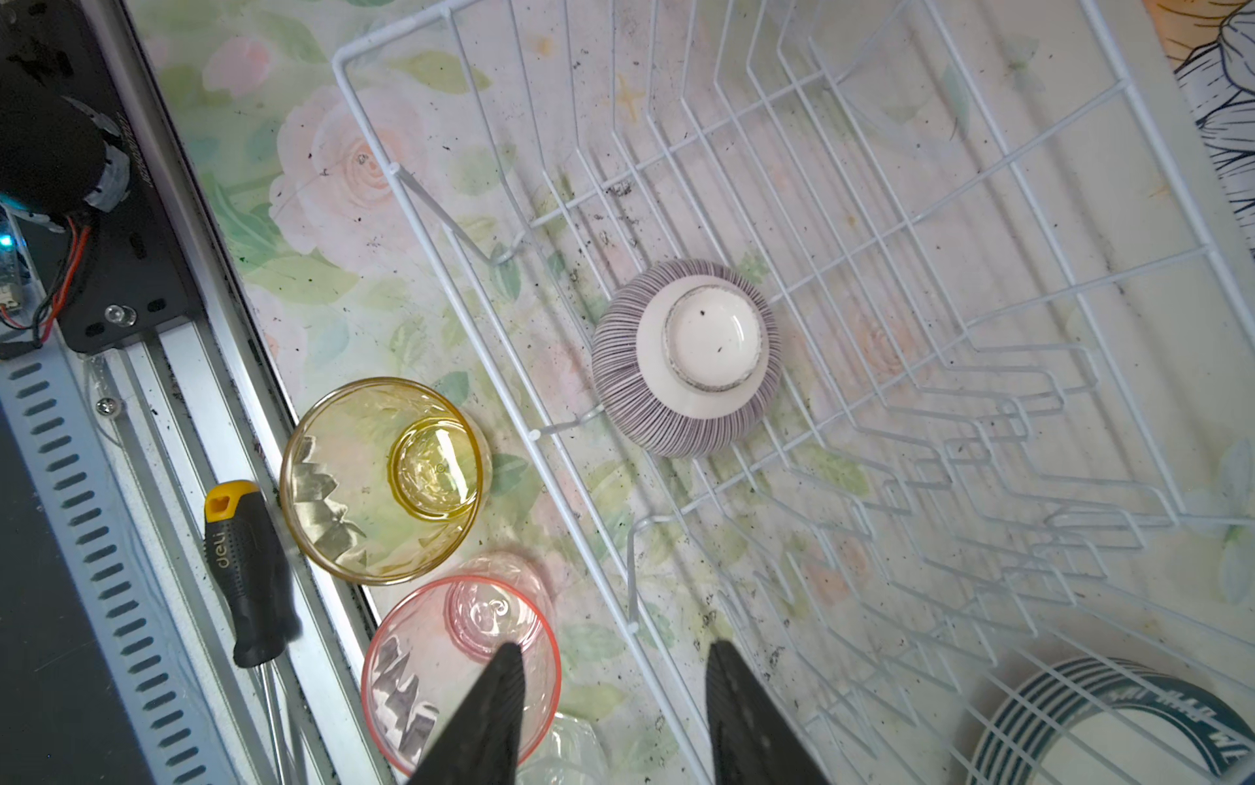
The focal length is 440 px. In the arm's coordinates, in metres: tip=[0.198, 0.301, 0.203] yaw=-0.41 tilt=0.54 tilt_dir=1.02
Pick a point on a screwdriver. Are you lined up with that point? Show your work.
Screwdriver: at (242, 543)
Going straight down, the gripper lands at: (585, 518)
Error right in the image ≈ -0.189 m
Error up in the image ≈ -0.005 m
Image right, in the arm's axes = (cos(yaw), sin(yaw)) = (cos(-0.41), sin(-0.41)) = (0.917, -0.399)
Image up, in the arm's axes = (-sin(yaw), cos(yaw)) = (0.399, 0.917)
Move = error right × image right + error up × image up = -0.189 × (0.917, -0.399) + (-0.005) × (0.399, 0.917) = (-0.175, 0.071) m
Goal = tip + move = (0.198, 0.301) + (-0.175, 0.071) = (0.023, 0.372) m
Distance to move = √((-0.175)² + 0.071²) = 0.189 m
Lined up (within 0.02 m)? 0.189 ≥ 0.02, so no
